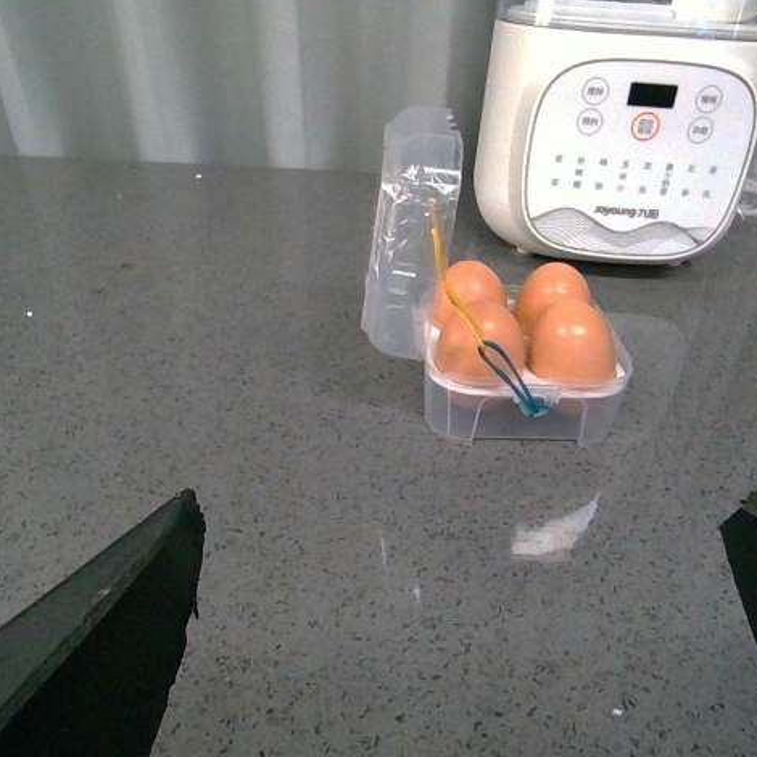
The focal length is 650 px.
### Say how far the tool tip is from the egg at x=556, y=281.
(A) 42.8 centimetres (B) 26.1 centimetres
(B)

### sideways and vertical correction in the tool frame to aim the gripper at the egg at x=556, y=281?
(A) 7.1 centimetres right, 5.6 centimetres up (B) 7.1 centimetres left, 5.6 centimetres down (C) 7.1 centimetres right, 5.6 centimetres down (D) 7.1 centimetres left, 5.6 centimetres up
(C)

